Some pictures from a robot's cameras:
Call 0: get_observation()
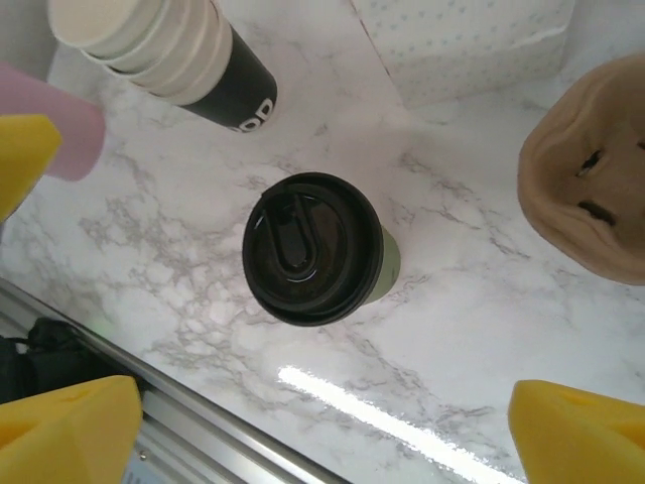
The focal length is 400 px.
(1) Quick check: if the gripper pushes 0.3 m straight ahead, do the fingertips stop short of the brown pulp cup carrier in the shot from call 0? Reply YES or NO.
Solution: NO
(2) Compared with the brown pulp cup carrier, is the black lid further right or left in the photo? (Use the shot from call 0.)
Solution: left
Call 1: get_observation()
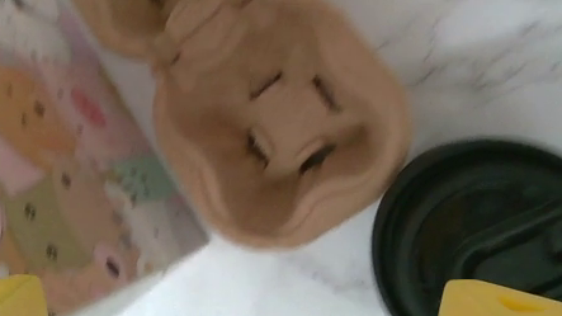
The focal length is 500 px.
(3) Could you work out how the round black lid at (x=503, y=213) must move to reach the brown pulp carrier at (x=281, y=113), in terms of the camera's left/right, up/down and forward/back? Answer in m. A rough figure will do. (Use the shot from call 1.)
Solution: left: 0.07; up: 0.03; forward: 0.09
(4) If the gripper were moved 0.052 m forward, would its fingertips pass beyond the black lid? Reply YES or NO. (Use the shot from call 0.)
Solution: NO
